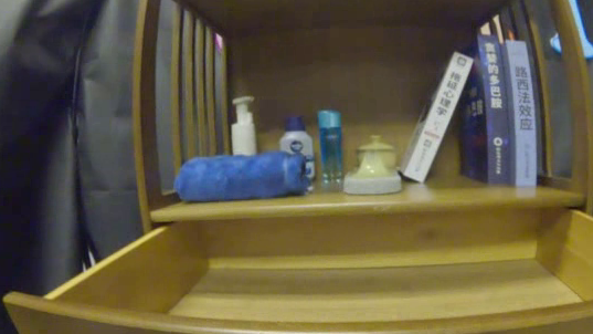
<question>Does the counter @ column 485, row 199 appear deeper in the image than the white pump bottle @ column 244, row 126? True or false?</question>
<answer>false</answer>
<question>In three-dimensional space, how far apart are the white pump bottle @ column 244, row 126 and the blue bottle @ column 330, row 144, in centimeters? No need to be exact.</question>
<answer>16 centimetres</answer>
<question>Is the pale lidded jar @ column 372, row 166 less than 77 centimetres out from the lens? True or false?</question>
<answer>true</answer>
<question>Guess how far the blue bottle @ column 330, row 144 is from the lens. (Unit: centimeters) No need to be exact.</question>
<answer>63 centimetres</answer>
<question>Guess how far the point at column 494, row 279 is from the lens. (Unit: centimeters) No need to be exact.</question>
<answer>38 centimetres</answer>
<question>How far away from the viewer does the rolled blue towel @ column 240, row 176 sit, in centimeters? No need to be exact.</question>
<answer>44 centimetres</answer>
